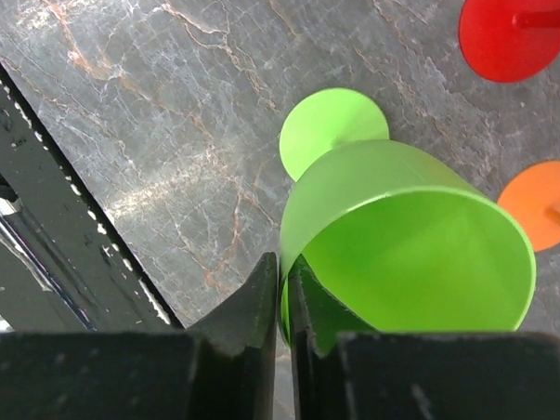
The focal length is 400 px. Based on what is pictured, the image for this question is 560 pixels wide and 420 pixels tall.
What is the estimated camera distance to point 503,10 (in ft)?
0.804

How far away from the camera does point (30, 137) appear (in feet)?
0.877

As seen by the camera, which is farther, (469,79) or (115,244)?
(115,244)

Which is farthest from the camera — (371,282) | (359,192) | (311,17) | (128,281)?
(128,281)

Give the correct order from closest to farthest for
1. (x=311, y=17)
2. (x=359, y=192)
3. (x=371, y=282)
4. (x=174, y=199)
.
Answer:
(x=359, y=192), (x=371, y=282), (x=311, y=17), (x=174, y=199)

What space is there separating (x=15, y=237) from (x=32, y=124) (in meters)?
0.086

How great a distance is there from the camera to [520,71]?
0.261 m

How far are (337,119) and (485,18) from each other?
11.0 cm

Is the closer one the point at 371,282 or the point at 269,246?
the point at 371,282

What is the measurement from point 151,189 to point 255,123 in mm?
87

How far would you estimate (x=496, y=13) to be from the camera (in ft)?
0.807

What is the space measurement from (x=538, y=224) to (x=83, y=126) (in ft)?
1.114

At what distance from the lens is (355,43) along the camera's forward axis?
253 mm

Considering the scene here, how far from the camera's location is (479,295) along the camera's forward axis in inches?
5.82

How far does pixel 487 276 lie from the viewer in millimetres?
146

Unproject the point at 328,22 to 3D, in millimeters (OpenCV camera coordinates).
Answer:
(30, -116, 248)

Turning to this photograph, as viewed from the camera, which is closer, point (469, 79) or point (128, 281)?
point (469, 79)

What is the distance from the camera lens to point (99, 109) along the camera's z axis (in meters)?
0.262

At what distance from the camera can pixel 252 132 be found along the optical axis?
272mm

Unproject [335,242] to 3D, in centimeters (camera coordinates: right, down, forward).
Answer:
(2.7, 1.5, 19.2)

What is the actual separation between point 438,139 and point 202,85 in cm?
16.5

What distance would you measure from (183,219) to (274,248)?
0.233 ft

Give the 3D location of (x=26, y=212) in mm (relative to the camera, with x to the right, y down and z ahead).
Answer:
(-180, 2, 286)
